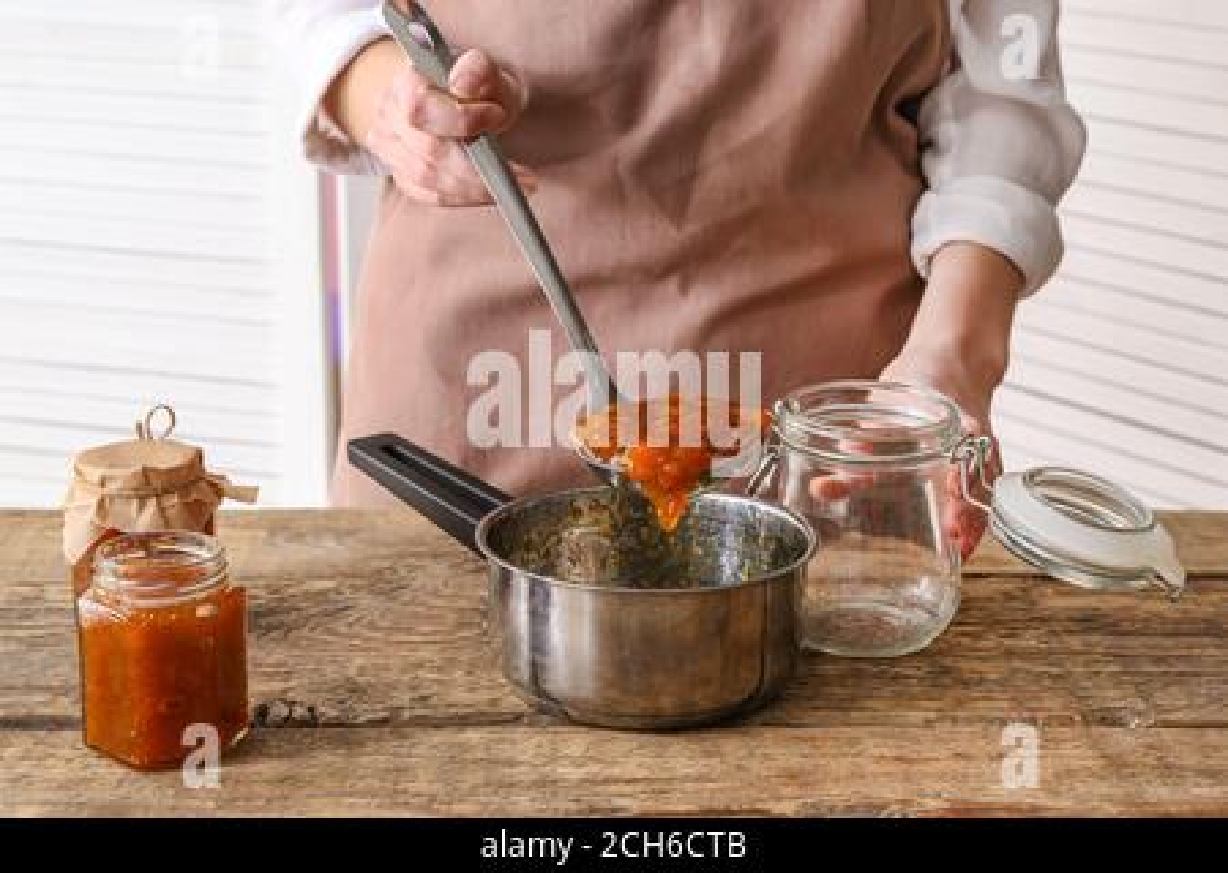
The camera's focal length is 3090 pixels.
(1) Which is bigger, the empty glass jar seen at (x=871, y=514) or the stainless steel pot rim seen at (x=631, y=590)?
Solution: stainless steel pot rim
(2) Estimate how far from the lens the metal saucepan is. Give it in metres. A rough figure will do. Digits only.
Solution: 1.3
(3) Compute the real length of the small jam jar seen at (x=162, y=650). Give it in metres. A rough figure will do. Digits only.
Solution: 0.1
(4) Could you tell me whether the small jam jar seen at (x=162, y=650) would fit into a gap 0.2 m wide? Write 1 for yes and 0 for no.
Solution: 1
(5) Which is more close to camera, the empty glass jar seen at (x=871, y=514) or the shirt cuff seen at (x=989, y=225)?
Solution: empty glass jar
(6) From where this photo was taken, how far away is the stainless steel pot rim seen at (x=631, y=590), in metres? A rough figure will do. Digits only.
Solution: 1.3
